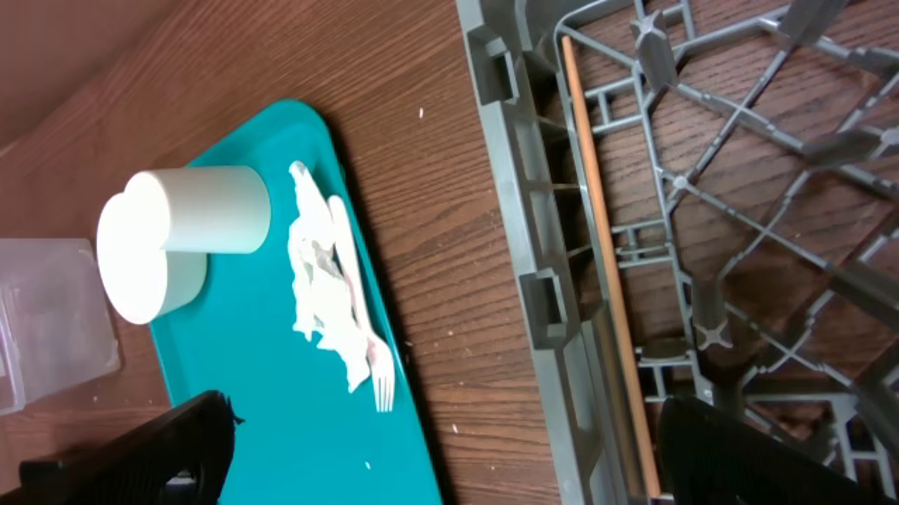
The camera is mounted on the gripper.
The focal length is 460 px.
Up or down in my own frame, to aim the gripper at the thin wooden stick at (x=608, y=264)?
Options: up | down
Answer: down
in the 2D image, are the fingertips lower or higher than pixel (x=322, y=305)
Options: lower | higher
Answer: lower
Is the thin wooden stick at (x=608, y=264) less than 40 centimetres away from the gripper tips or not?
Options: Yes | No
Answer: Yes
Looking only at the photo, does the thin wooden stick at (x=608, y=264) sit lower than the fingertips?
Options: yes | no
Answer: no
